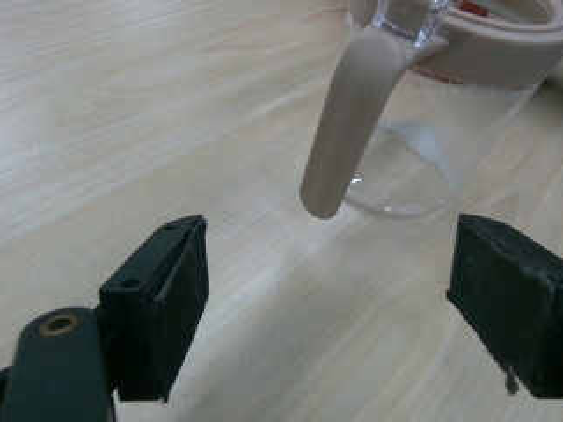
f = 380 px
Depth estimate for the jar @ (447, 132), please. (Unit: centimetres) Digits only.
14
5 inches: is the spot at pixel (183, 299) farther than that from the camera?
No
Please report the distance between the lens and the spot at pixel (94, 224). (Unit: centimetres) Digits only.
16
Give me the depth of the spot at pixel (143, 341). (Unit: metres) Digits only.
0.07
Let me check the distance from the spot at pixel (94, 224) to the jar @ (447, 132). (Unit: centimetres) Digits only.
15
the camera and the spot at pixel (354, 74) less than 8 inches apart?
Yes
